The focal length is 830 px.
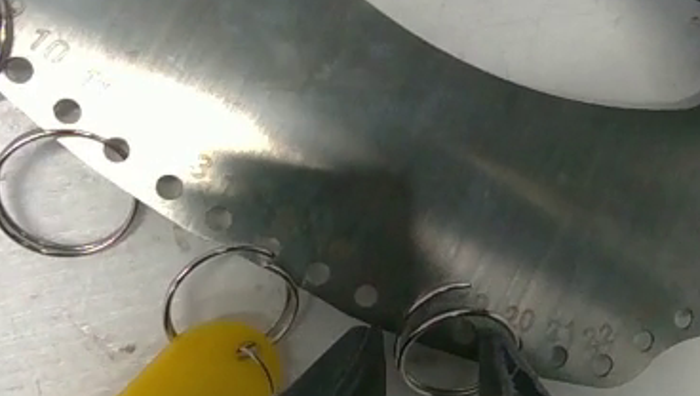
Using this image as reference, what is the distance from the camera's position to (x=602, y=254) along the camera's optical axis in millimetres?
157

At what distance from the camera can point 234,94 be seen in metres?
0.148

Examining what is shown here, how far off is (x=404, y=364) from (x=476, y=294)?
19 mm

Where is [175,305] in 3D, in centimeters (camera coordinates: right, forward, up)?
(-3.0, 15.0, -1.9)

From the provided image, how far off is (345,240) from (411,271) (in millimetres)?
14

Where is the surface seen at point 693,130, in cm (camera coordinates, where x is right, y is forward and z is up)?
(6.9, 15.8, 1.4)

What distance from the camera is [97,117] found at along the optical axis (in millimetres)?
145

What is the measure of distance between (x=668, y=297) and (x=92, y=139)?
0.112m

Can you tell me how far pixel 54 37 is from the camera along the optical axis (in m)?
0.144

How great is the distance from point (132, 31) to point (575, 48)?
0.080 m

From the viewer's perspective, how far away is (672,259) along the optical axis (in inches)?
6.24

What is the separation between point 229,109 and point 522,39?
56 mm

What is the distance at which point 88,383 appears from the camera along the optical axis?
0.491 feet

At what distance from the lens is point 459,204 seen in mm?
153

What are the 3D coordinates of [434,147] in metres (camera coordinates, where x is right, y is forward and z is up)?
(0.016, 0.152, 0.009)

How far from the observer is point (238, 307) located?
0.152 metres

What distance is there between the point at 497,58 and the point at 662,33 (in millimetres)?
34

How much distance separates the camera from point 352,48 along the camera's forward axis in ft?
0.493
